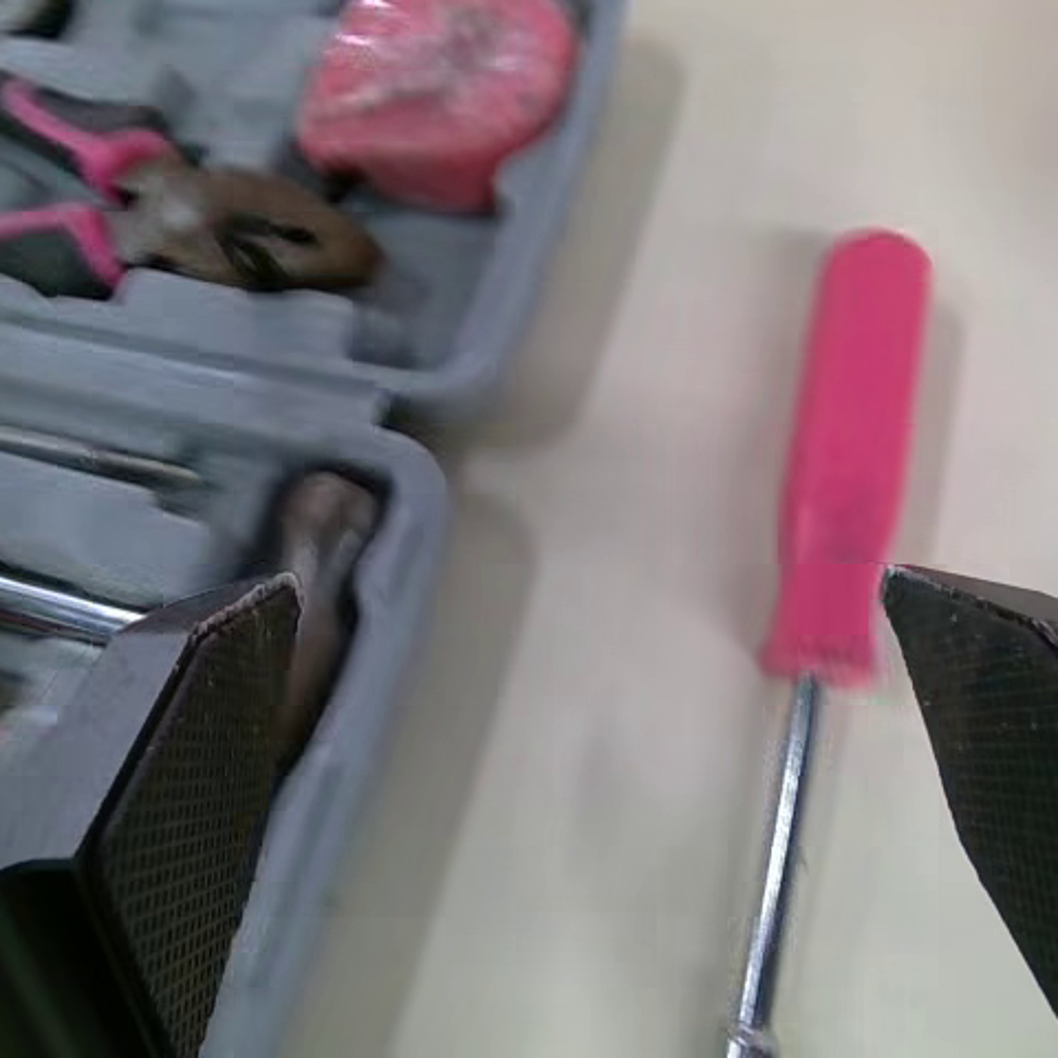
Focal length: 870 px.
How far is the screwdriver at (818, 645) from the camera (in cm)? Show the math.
True span ≈ 1.7 cm
Edge pixels: (768, 638), (877, 655)
Apparent span = √((877 - 768)² + (655 - 638)²) = 110 px
Depth = focal length × true span / apparent span = 870 × 1.7 / 110 = 13.4 cm
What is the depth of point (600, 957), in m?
0.13
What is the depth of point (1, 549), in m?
0.16
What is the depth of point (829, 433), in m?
0.15
